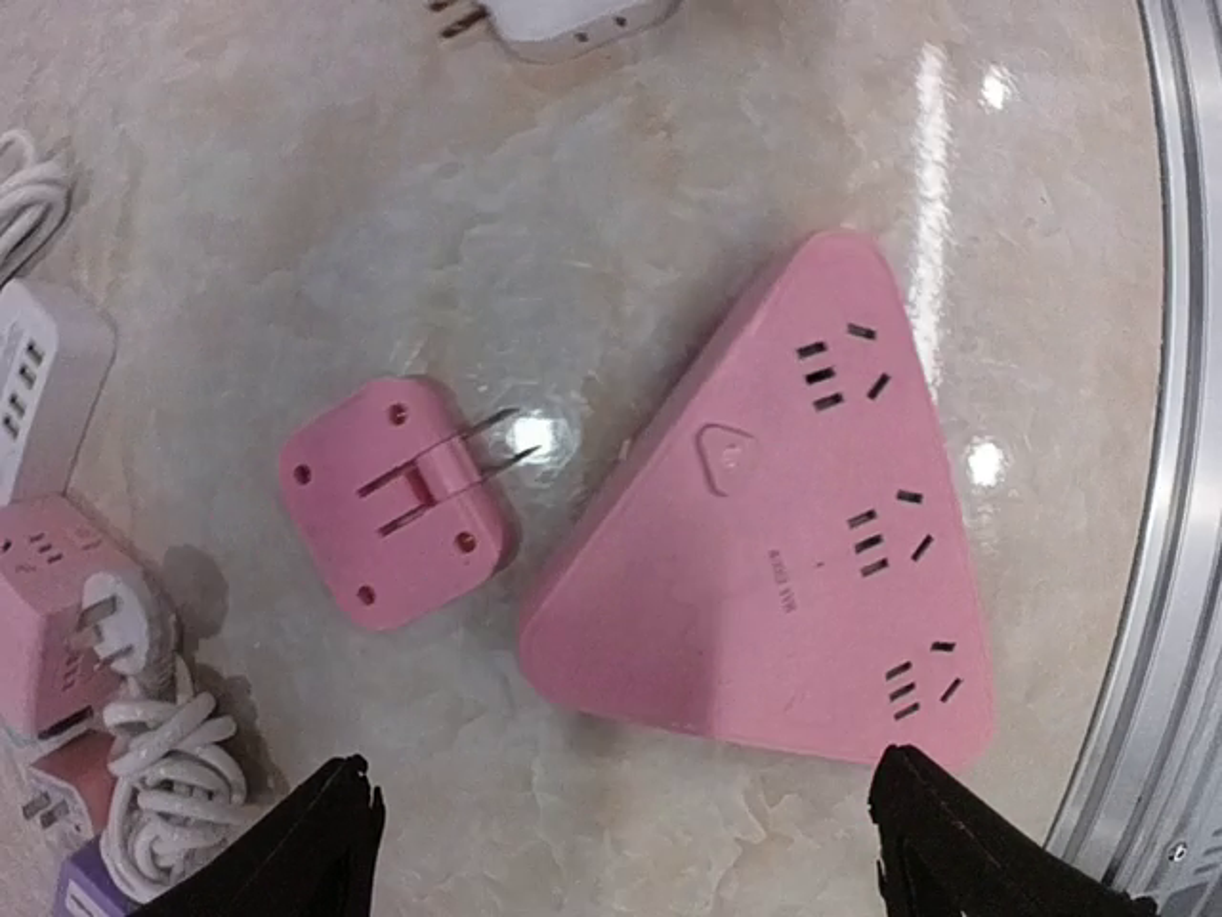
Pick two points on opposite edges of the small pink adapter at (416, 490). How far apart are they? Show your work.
Real span ≈ 6.4 cm
Opposite edges: (363, 388), (469, 591)
Span in the image = √((469 - 363)² + (591 - 388)²) = 229 px
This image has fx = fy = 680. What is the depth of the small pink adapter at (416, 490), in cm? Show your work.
Depth = focal length × real span / span in the image = 680 × 6.4 / 229 = 19.0 cm
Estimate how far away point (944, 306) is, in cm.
17.9
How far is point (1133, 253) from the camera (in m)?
0.17
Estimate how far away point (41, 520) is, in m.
0.18
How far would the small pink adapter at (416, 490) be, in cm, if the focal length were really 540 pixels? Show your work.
Depth = focal length × real span / span in the image = 540 × 6.4 / 229 = 15.1 cm
